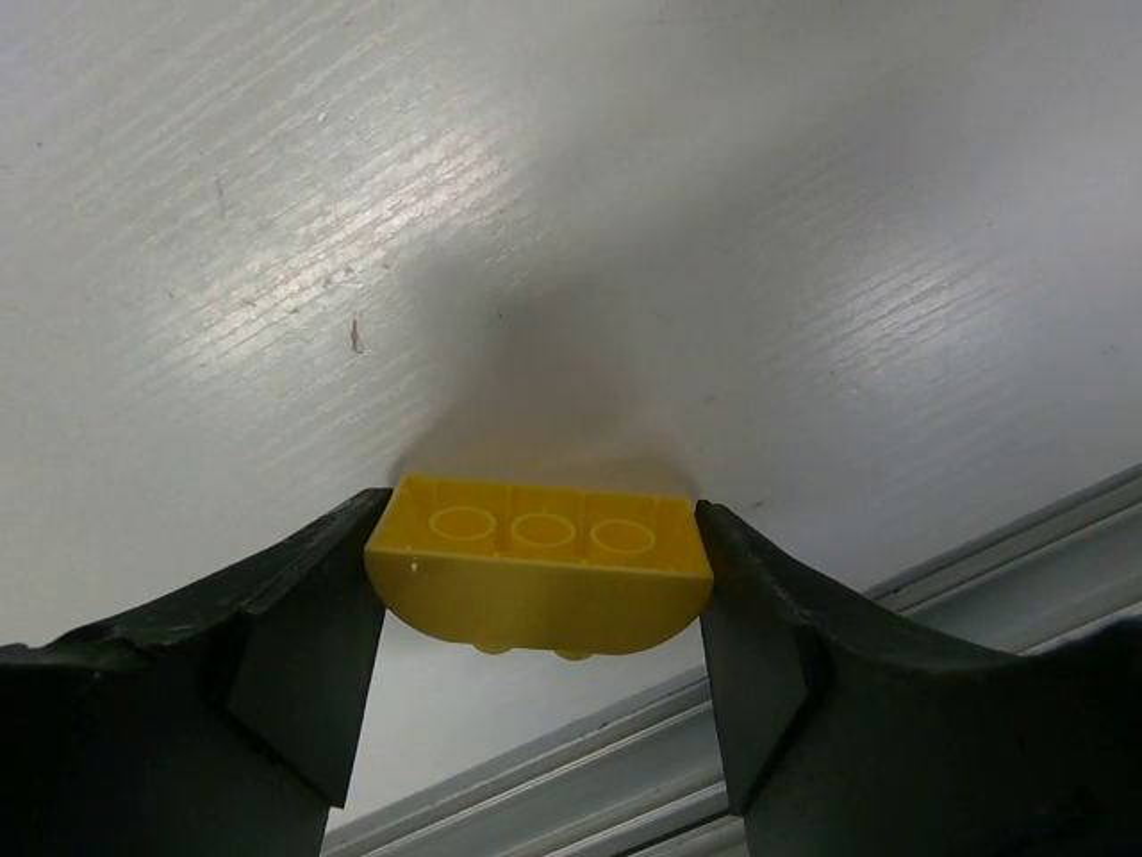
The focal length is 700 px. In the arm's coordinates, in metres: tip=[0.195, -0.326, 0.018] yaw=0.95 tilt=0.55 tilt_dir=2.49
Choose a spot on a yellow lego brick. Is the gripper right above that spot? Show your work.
Yellow lego brick: at (539, 568)
Where the gripper would land: (542, 513)
Gap right in the picture ≈ 0.001 m
Gap up in the picture ≈ 0.004 m
Picture right, in the arm's axes = (cos(yaw), sin(yaw)) = (cos(0.95), sin(0.95)) = (0.582, 0.813)
Picture up, in the arm's axes = (-sin(yaw), cos(yaw)) = (-0.813, 0.582)
Move = gap right × picture right + gap up × picture up = 0.001 × (0.582, 0.813) + 0.004 × (-0.813, 0.582) = (-0.003, 0.003) m
Goal = tip + move = (0.195, -0.326) + (-0.003, 0.003) = (0.192, -0.323) m
Length of the move = √((-0.003)² + 0.003²) = 0.004 m
Lined up (within 0.02 m)? 0.004 < 0.02, so yes
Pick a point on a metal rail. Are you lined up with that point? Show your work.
Metal rail: at (675, 752)
Where the gripper would land: (542, 513)
Gap right in the picture ≈ 0.036 m
Gap up in the picture ≈ -0.083 m
Picture right, in the arm's axes = (cos(yaw), sin(yaw)) = (cos(0.95), sin(0.95)) = (0.582, 0.813)
Picture up, in the arm's axes = (-sin(yaw), cos(yaw)) = (-0.813, 0.582)
Move = gap right × picture right + gap up × picture up = 0.036 × (0.582, 0.813) + (-0.083) × (-0.813, 0.582) = (0.088, -0.019) m
Goal = tip + move = (0.195, -0.326) + (0.088, -0.019) = (0.283, -0.345) m
Length of the move = √(0.088² + (-0.019)²) = 0.090 m
Lined up (within 0.02 m)? 0.090 ≥ 0.02, so no
